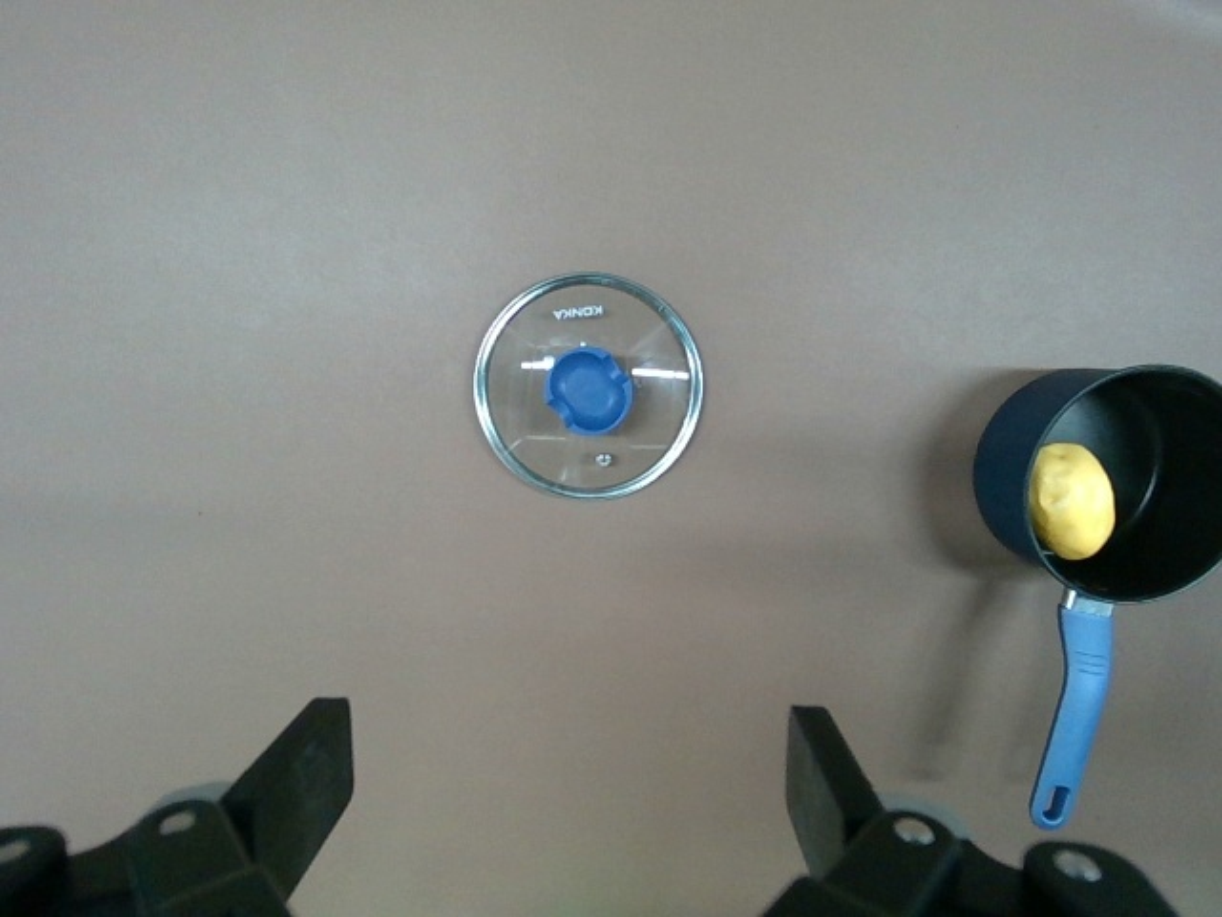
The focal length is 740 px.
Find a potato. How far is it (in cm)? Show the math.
Location: (1070, 501)
Edge pixels: (1072, 444), (1072, 558)
Size in pixels = 558 - 444 = 114 px
Real size ~ 8.5 cm
Depth = focal length * real size / size in pixels = 740 * 8.5 / 114 = 55.2 cm
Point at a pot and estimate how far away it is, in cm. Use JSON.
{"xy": [1169, 478], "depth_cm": 57.5}
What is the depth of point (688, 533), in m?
0.594
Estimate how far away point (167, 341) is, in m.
0.554
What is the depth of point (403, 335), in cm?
56.0
